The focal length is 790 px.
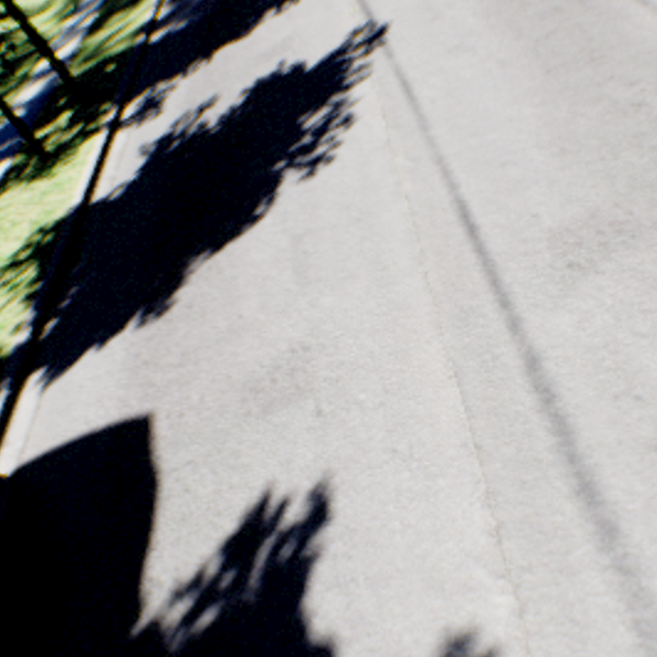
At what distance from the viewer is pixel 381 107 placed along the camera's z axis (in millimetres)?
9376

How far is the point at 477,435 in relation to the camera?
4.97 meters

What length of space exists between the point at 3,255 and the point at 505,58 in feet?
23.5

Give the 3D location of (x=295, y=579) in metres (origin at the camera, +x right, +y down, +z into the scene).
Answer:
(-0.18, 1.54, 4.94)

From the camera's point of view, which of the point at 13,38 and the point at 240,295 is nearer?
the point at 240,295

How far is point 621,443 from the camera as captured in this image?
4.35 meters

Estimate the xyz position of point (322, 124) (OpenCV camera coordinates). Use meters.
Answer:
(-0.02, -2.49, 9.85)

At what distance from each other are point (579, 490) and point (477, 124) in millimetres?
4716

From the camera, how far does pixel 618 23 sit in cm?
802

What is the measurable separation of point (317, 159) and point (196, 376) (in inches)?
128

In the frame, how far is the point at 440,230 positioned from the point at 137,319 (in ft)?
11.2

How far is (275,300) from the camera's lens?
7425 millimetres

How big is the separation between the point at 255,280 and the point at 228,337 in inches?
30.1

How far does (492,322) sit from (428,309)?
65 centimetres

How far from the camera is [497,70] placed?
8.59 metres

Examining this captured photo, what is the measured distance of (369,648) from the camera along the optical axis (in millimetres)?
4310

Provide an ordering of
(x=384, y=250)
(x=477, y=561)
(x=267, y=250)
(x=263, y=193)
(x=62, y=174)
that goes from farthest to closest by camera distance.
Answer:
(x=62, y=174) → (x=263, y=193) → (x=267, y=250) → (x=384, y=250) → (x=477, y=561)

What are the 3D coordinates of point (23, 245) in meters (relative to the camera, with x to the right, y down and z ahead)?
(-3.95, -1.10, 11.45)

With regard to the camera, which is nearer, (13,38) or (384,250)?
(384,250)

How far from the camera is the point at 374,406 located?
5691 millimetres

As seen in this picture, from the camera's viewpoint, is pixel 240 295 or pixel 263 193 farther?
pixel 263 193

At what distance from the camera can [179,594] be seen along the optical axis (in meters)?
5.38

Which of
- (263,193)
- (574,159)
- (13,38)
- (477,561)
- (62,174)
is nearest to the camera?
(477,561)
